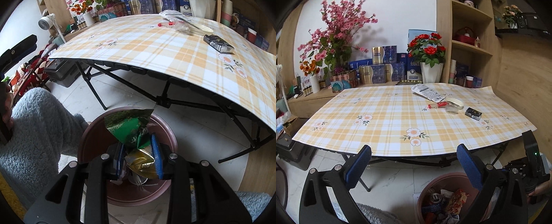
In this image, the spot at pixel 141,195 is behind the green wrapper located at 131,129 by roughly 0.109 metres.
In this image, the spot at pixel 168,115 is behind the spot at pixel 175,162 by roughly 0.565 metres.
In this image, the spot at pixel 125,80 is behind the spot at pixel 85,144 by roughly 0.069 metres.
